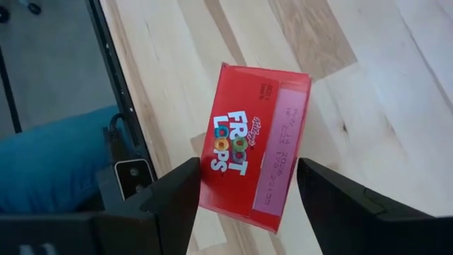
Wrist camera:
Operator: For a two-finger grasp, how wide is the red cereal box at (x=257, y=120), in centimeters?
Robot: 4.1 cm
